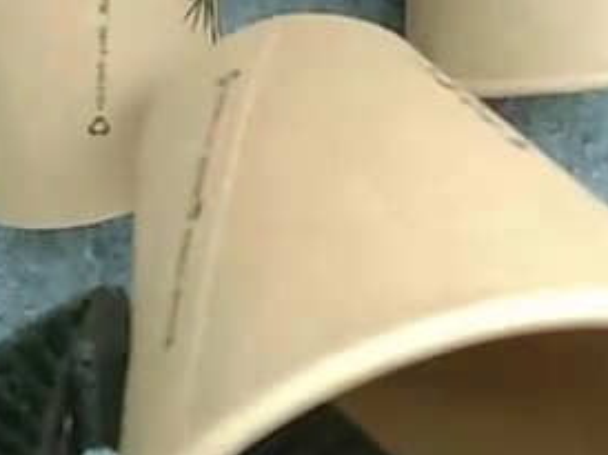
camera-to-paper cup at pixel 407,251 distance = 8.8 cm
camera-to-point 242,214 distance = 10.5 cm
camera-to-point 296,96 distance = 12.2 cm
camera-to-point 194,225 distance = 11.0 cm
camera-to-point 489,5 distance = 18.8 cm
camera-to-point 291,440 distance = 10.2 cm
